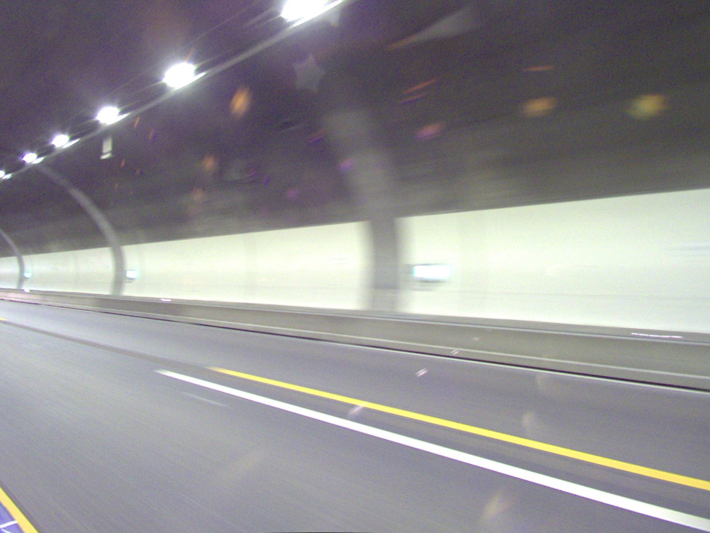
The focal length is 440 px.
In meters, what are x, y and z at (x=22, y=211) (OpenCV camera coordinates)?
(-23.96, -3.87, 30.23)

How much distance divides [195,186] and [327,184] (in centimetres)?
701

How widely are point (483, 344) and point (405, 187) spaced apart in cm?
728

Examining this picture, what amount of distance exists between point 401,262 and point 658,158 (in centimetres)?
701

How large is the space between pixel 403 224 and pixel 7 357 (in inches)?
416

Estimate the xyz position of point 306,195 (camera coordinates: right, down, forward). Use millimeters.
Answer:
(-1725, -2456, 15685)

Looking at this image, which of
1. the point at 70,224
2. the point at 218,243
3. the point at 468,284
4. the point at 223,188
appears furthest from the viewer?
the point at 70,224

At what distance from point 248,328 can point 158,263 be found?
51.3 feet

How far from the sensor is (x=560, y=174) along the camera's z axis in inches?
435

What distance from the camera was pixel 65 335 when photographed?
10.9 m

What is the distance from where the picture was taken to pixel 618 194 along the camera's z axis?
10.6 meters

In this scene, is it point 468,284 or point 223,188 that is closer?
point 468,284

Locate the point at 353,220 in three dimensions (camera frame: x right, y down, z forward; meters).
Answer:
(-0.05, -1.54, 15.14)

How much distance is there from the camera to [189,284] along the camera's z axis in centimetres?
2179

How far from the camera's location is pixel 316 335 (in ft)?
30.1

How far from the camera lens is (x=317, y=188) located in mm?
15266

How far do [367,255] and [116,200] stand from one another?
1541 cm

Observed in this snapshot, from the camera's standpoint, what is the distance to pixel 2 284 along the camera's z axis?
138 ft

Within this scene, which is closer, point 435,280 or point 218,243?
point 435,280

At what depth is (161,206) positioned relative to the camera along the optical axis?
829 inches

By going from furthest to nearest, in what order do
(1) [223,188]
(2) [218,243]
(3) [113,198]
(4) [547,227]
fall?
(3) [113,198]
(2) [218,243]
(1) [223,188]
(4) [547,227]

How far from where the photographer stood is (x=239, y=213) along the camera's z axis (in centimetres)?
1831

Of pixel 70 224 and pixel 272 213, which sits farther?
pixel 70 224
